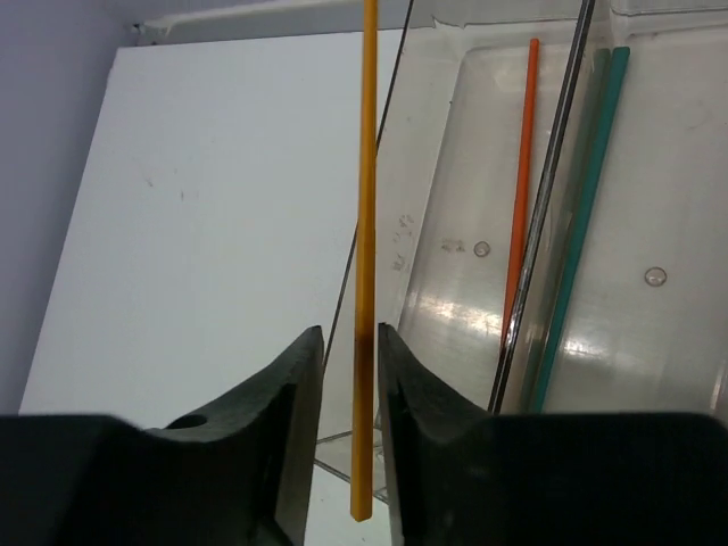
Checking the spot at pixel column 370, row 191 against the spot at pixel column 453, row 197, the farther from the camera turns out to be the spot at pixel column 453, row 197.
The spot at pixel column 407, row 25 sits 7.9 in from the camera.
Given the spot at pixel column 31, row 407 and the spot at pixel column 427, row 275, the farther one from the lens is the spot at pixel column 31, row 407.
From the spot at pixel column 407, row 25 to the spot at pixel column 422, row 87 it is 2.2 in.
Between the spot at pixel column 422, row 87 and the spot at pixel column 581, row 77, the one that comes first in depth is the spot at pixel column 581, row 77.
The distance separating the spot at pixel column 581, row 77 and the spot at pixel column 453, row 197 is roughly 3.2 in.
The spot at pixel column 370, row 191 and the spot at pixel column 31, row 407 sit about 19.7 in from each other.
